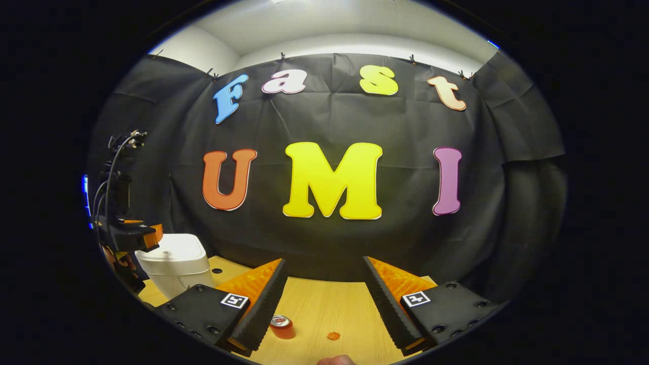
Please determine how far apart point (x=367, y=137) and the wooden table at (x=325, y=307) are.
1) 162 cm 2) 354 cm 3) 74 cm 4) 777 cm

3

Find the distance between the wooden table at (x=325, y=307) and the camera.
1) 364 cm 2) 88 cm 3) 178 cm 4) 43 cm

4

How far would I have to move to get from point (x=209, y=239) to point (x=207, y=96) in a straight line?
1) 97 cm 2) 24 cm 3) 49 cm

1

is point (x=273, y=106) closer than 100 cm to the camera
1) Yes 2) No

1

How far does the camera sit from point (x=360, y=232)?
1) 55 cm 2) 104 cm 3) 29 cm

1

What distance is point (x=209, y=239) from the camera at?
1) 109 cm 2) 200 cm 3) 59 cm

3

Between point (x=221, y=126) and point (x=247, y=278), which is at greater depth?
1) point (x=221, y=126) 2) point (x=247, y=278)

1

